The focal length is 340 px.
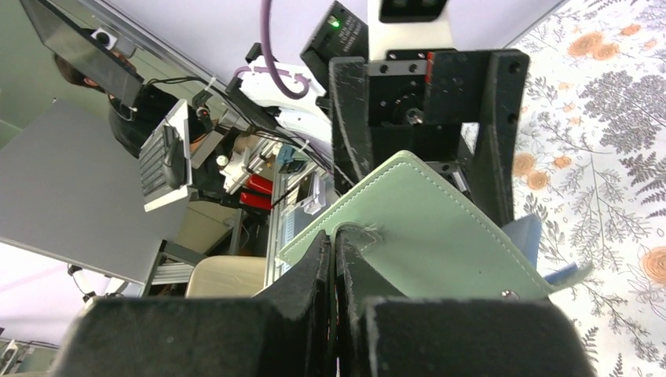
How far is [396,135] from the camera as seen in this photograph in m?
0.253

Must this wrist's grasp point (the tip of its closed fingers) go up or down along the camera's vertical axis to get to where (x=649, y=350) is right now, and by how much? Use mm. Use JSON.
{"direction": "down", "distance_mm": 131}

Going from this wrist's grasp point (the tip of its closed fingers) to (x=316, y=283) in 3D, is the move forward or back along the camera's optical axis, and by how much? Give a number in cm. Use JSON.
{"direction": "back", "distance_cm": 6.3}

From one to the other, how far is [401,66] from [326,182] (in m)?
0.686

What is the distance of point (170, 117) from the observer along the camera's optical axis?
2.418ft

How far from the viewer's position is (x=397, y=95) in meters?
0.245

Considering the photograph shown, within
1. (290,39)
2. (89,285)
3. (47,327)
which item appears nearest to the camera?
(290,39)

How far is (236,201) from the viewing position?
178.7cm

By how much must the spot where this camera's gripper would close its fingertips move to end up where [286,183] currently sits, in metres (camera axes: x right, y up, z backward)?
(-0.163, 0.048, -0.969)

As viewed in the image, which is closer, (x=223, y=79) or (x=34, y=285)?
(x=223, y=79)

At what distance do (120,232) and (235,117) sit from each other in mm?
1627

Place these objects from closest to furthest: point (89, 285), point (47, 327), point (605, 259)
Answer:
1. point (605, 259)
2. point (47, 327)
3. point (89, 285)

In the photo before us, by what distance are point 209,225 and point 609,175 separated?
3175 millimetres

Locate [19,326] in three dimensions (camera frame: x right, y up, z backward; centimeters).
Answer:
(-213.6, -90.2, -226.9)

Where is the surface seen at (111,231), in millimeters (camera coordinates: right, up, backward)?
(-1308, -227, -1962)

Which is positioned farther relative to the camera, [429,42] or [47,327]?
[47,327]

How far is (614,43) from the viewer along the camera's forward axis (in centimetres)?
48.9

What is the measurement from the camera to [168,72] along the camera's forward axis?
0.720 metres

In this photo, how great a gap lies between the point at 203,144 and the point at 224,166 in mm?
617

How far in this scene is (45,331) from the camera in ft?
7.690

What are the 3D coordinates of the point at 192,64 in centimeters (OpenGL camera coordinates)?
(-30.3, 27.1, -71.3)

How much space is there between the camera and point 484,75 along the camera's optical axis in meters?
0.227

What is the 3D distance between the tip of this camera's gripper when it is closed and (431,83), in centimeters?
13.7

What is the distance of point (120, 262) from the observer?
1927 millimetres

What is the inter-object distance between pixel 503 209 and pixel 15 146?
2.469 m

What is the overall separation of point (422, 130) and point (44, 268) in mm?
3127

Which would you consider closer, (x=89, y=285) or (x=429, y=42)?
(x=429, y=42)
